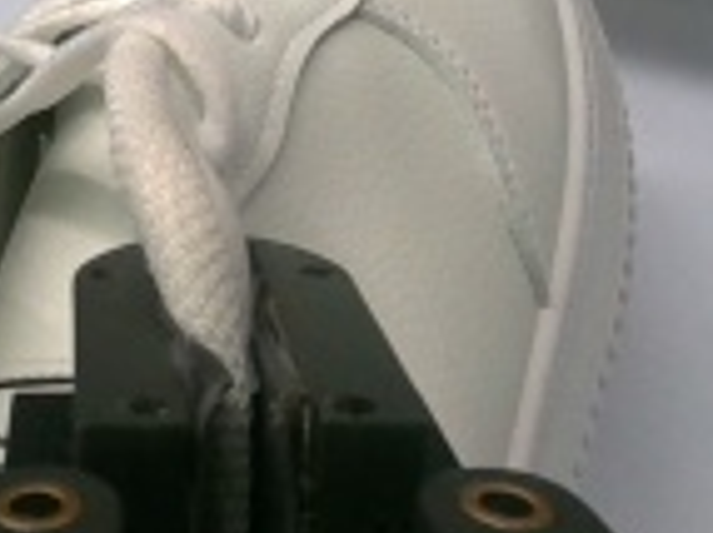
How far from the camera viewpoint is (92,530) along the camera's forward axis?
0.068 metres

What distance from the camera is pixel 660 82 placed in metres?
0.298

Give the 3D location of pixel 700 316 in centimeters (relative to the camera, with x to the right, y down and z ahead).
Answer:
(7.4, 1.1, 26.5)

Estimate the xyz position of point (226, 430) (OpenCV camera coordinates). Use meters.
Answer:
(-0.011, 0.014, 0.091)

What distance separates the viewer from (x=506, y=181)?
0.171 meters

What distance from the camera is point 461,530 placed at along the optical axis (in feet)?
0.236

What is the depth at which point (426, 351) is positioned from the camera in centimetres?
15.0

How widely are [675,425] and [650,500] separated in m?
0.017

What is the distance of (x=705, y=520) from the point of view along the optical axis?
0.801ft

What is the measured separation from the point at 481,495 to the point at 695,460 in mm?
186

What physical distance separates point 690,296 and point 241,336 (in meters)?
0.192

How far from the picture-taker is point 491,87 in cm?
17.1

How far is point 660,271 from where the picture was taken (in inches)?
10.77
